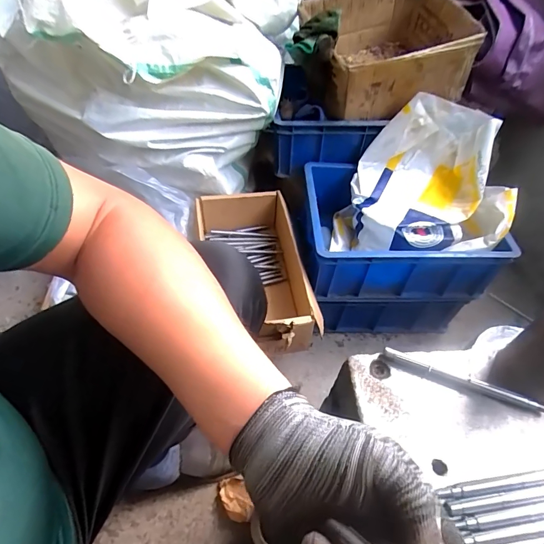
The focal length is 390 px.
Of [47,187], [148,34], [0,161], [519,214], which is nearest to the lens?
[0,161]

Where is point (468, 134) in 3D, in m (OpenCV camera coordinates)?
(0.419, -0.292, 0.834)

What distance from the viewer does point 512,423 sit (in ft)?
1.215

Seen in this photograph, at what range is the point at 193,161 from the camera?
842 millimetres

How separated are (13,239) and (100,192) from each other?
88 millimetres

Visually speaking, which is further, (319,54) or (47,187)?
(319,54)

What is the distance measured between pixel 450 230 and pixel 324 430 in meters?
0.680

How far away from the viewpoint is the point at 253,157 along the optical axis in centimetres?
106.7

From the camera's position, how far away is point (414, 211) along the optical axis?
2.626 feet

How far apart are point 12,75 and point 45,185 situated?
2.312ft

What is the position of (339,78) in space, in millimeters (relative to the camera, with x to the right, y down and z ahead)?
(134, -384, 779)

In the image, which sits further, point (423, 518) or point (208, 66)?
point (208, 66)

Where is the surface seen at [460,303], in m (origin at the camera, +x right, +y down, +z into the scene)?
(0.423, 0.071, 0.864)

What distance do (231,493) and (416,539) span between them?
0.589 metres

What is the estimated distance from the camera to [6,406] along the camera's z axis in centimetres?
34.8

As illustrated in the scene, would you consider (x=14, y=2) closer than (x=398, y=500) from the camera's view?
No

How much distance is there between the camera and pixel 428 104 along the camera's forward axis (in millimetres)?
789

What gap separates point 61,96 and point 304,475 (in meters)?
0.867

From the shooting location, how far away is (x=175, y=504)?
2.257ft

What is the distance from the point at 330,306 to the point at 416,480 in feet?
2.108

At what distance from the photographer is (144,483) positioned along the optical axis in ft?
2.096

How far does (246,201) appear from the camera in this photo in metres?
0.931

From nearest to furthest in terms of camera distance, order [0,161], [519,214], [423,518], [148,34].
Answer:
[423,518] → [0,161] → [148,34] → [519,214]
